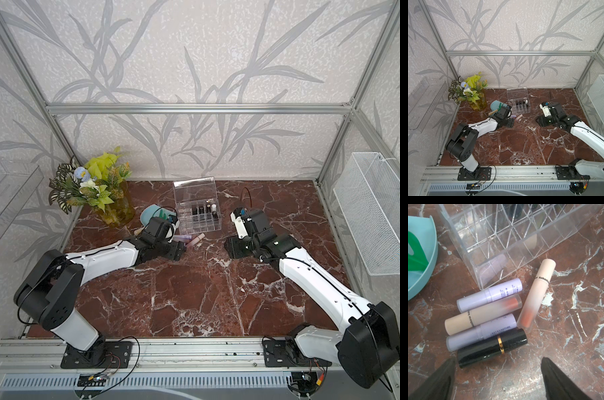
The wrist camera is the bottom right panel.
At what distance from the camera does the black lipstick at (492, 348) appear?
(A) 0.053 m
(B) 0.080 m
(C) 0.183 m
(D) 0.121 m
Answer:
(D)
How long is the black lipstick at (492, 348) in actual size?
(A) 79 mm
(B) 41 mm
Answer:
(A)
